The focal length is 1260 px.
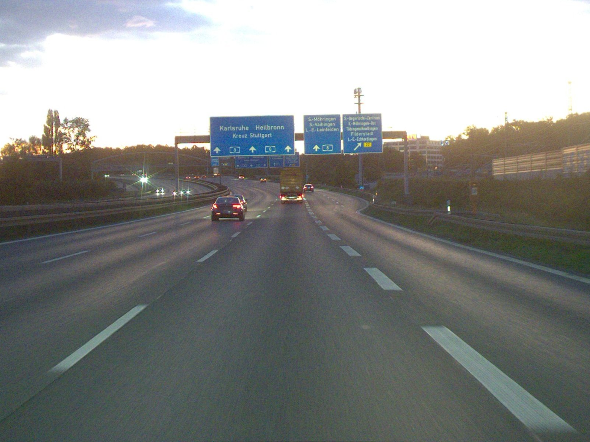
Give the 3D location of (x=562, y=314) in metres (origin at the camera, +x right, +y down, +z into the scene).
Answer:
(3.43, 1.18, 16.16)

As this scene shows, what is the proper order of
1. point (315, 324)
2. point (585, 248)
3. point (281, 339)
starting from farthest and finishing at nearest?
point (585, 248) > point (315, 324) > point (281, 339)

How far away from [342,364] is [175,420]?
3.30 metres

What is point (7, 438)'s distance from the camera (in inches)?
310

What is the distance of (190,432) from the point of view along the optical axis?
8.08 metres

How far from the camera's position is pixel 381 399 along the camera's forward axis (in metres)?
9.38

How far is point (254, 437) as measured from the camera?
311 inches

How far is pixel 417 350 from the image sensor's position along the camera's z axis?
12.3 meters

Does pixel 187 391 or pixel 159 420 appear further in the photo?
pixel 187 391

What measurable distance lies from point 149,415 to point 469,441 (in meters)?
2.24

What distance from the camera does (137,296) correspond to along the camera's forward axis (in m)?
18.7

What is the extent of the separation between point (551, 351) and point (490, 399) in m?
3.05

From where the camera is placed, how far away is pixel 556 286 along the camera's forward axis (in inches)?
823

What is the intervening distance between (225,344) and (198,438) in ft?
16.7

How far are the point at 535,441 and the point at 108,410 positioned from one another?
3.00 m

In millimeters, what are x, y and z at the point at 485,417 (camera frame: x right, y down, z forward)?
(1310, 1338, 8670)

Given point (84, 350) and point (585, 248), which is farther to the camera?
point (585, 248)

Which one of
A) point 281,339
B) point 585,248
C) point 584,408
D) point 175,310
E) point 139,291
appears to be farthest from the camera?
point 585,248

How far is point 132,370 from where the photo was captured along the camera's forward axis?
10.9m

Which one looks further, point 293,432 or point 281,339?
point 281,339

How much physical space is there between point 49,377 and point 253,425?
9.31 ft

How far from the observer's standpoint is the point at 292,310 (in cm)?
1656

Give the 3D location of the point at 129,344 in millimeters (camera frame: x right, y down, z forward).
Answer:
(-1665, 1237, 12776)
